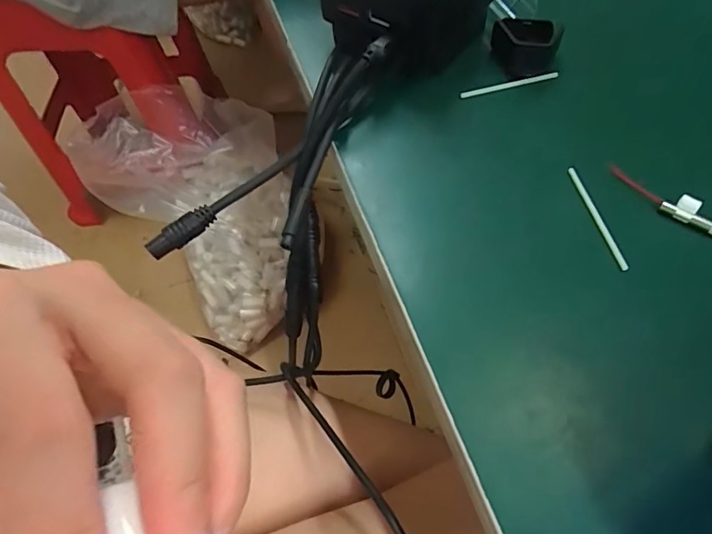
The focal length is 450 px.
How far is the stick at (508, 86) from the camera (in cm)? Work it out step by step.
Edges: (459, 96), (558, 73)
Physical size ≈ 5.7 cm
Size in the image = √((558 - 459)² + (96 - 73)²) = 102 px
Depth = focal length · physical size / size in the image = 450 · 5.7 / 102 = 25.1 cm
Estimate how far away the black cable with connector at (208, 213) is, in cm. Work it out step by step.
Edges: (150, 254), (390, 41)
Physical size ≈ 15.9 cm
Size in the image = √((390 - 150)² + (254 - 41)²) = 321 px
Depth = focal length · physical size / size in the image = 450 · 15.9 / 321 = 22.3 cm
